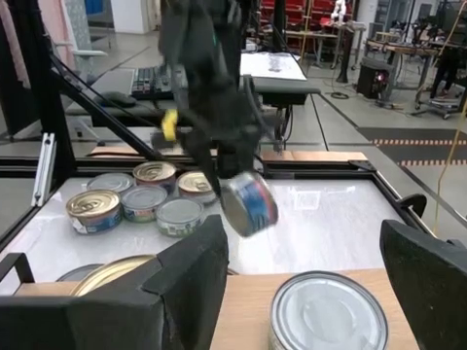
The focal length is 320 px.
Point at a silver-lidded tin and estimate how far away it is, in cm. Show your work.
Location: (327, 315)
Endpoints: (270, 310), (381, 310)
Span in the image = 381 - 270 = 111 px
Physical span ≈ 7.8 cm
Distance = focal length * physical span / span in the image = 320 * 7.8 / 111 = 22.5 cm
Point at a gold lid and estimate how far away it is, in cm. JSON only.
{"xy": [93, 203], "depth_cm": 56.2}
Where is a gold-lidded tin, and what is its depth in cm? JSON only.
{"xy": [154, 173], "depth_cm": 68.3}
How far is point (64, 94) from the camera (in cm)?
70.6
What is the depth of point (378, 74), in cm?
532.4
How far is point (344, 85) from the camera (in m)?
6.086
